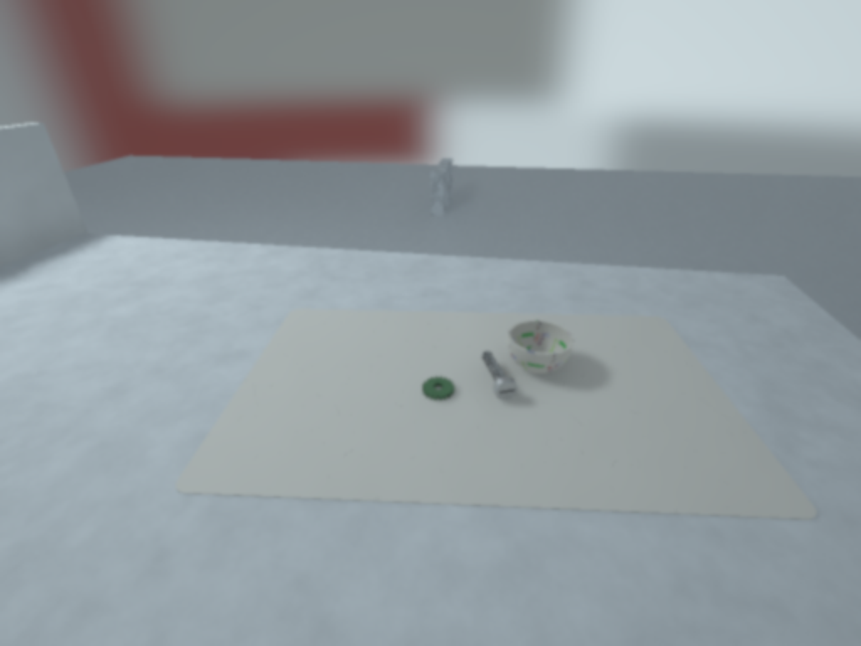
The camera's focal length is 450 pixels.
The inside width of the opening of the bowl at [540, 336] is 8.1 cm.
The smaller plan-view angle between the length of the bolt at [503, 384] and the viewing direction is 12°.
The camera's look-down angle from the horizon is 30°.
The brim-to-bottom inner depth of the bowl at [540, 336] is 4.2 cm.
